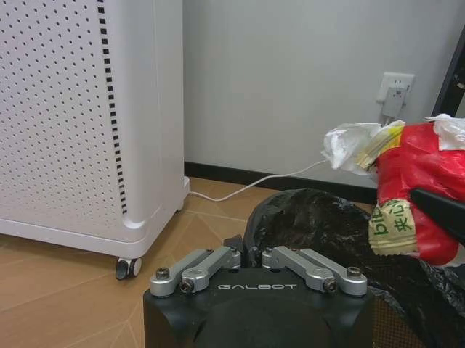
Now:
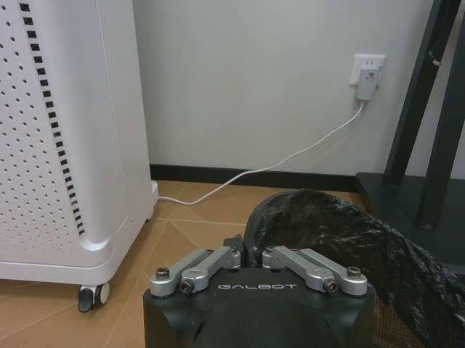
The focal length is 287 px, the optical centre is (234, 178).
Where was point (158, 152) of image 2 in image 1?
[192, 151]
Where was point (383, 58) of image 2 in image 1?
[412, 77]
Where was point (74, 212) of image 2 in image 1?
[120, 194]
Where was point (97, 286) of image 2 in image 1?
[132, 260]
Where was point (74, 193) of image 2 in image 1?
[122, 179]
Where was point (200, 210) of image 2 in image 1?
[225, 207]
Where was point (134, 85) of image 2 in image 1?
[177, 92]
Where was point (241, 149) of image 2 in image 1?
[268, 155]
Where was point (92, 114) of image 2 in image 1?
[143, 115]
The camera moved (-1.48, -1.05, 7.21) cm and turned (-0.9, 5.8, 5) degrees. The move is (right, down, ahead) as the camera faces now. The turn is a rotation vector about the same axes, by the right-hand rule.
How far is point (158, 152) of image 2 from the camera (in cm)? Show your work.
In image 1: (192, 151)
Lens distortion: small
Without the rotation = (192, 151) rotated by (0.9, -5.8, -5) degrees = (159, 151)
Shift in x = 159 - 158 = 1 px, too small to triangulate
Depth by eye ~ 97.6 cm
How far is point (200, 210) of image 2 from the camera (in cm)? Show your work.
In image 1: (225, 207)
Lens distortion: small
Without the rotation = (225, 207) rotated by (0.9, -5.8, -5) degrees = (198, 205)
Shift in y = 205 - 210 = -5 px, too small to triangulate
Depth by eye ~ 84.7 cm
